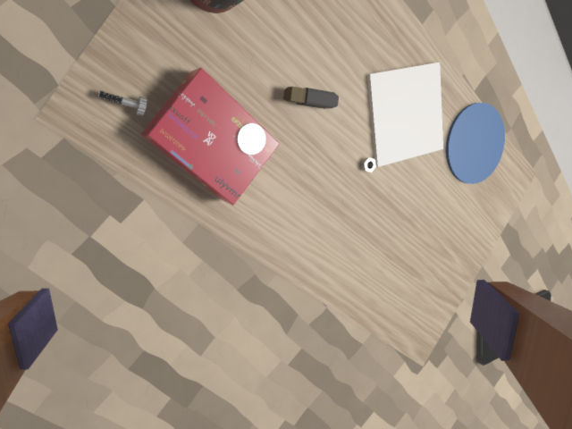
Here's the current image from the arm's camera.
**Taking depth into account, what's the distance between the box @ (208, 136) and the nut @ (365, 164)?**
6.8 in

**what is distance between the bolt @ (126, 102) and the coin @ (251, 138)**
3.9 in

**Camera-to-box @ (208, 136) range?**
12.9 in

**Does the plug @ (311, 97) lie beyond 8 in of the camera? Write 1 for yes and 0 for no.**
1

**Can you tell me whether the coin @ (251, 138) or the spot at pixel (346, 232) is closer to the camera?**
the coin @ (251, 138)

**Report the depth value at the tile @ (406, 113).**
17.6 in

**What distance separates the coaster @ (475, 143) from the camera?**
19.9 in

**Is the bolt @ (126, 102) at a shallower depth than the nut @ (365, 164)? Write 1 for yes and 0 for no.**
1

